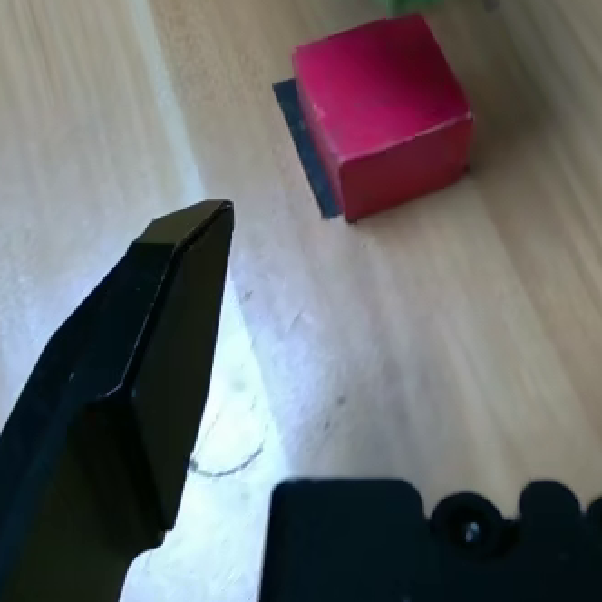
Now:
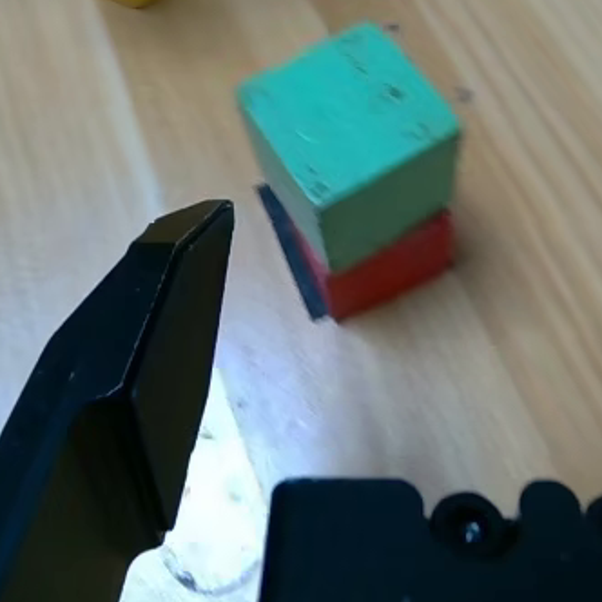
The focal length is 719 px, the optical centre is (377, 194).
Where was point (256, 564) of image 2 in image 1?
[259, 452]
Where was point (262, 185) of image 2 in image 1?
[278, 84]
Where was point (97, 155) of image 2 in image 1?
[110, 47]
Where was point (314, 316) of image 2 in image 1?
[326, 215]
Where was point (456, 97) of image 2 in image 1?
[481, 8]
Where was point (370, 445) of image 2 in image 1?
[379, 344]
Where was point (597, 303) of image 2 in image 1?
out of view
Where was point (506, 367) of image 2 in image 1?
[520, 274]
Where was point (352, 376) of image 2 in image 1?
[363, 276]
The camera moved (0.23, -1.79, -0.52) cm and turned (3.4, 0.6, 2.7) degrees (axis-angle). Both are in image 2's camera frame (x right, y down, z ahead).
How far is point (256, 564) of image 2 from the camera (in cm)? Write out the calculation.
Same point in image 1: (259, 452)
Lens distortion: small
With the camera's turn undone = (259, 452) rotated by (-3.4, -0.6, -2.7) degrees = (262, 507)
Parallax in y = 507 − 564 = -57 px
Pixels from centre = 507 − 194 = 313 px
Depth = (focal length × move down − pixels from centre × move ahead) / parallax = (719 × (-1.79) − 313 × (-0.52)) / (-57) = (-1287.01 − (-162.76)) / (-57) = -1124.25 / (-57) = 19.7 cm
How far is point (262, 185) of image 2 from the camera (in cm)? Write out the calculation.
Same point in image 1: (278, 84)
Lens distortion: small
With the camera's turn undone = (278, 84) rotated by (-3.4, -0.6, -2.7) degrees = (267, 132)
Parallax in y = 132 − 185 = -53 px
Pixels from centre = 132 − 194 = -62 px
Depth = (focal length × move down − pixels from centre × move ahead) / parallax = (719 × (-1.79) − (-62) × (-0.52)) / (-53) = (-1287.01 − 32.24) / (-53) = -1319.25 / (-53) = 24.9 cm
